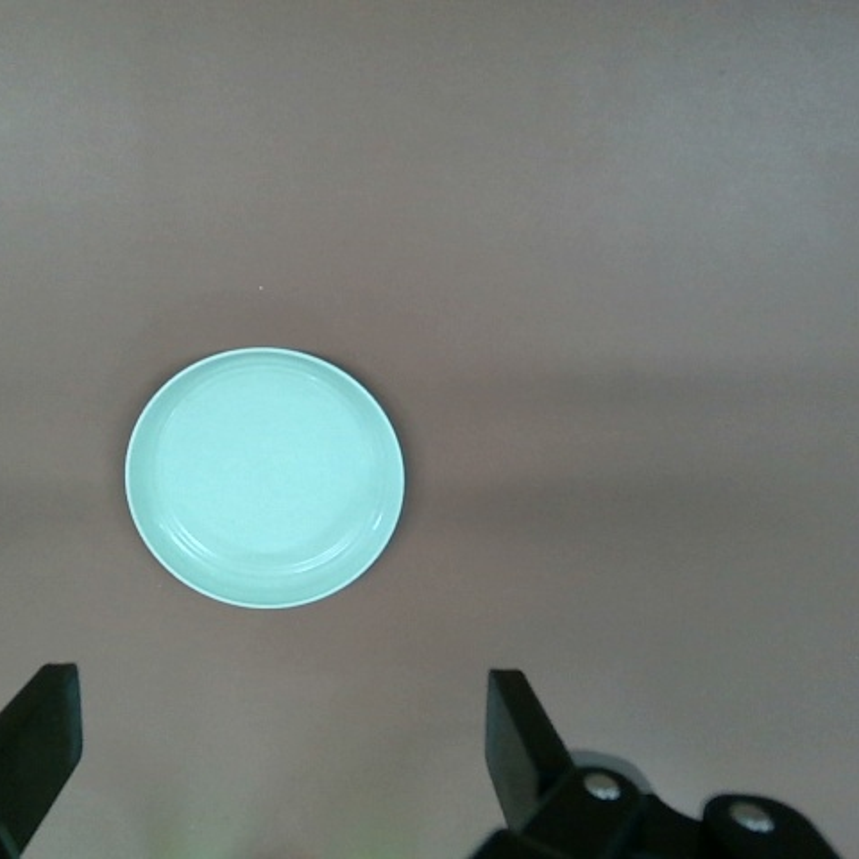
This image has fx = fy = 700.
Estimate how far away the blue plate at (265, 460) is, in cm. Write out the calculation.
Physical size ≈ 19.7 cm
Edge pixels: (126, 477), (403, 477)
Apparent size = 403 − 126 = 277 px
Depth = focal length × physical size ÷ apparent size = 700 × 19.7 ÷ 277 = 49.8 cm
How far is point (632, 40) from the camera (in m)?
0.438
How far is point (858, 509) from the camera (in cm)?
53.0
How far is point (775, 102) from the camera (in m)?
0.449
